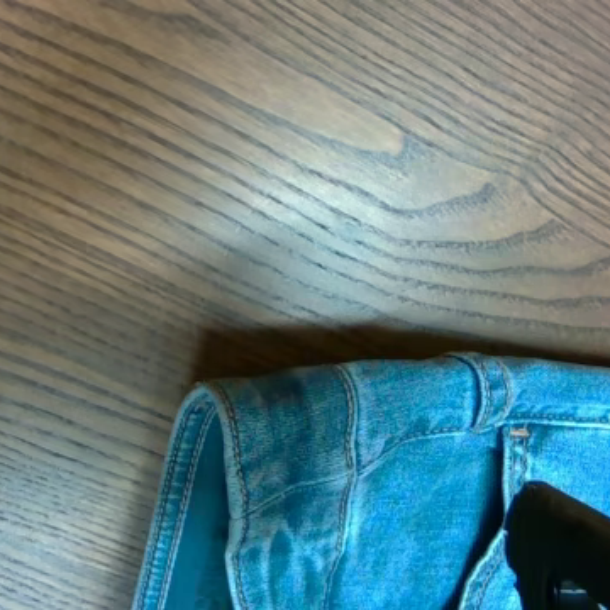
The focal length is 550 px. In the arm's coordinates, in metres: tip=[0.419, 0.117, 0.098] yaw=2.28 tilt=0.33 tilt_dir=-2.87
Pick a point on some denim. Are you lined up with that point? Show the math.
Denim: pixel (348, 466)
Going straight down, the gripper lands at: (215, 384)
Offset right in the picture ≈ 0.044 m
Offset up in the picture ≈ -0.032 m
Picture right, in the arm's axes = (cos(yaw), sin(yaw)) = (cos(2.28), sin(2.28)) = (-0.651, 0.759)
Picture up, in the arm's axes = (-sin(yaw), cos(yaw)) = (-0.759, -0.651)
Move = offset right * picture right + offset up * picture up = 0.044 * (-0.651, 0.759) + (-0.032) * (-0.759, -0.651) = (-0.004, 0.054) m
New position = tip + move = (0.419, 0.117) + (-0.004, 0.054) = (0.415, 0.171) m
Distance to move = sqrt((-0.004)^2 + 0.054^2) = 0.054 m
Lined up (within 0.02 m)? 0.054 >= 0.02, so no
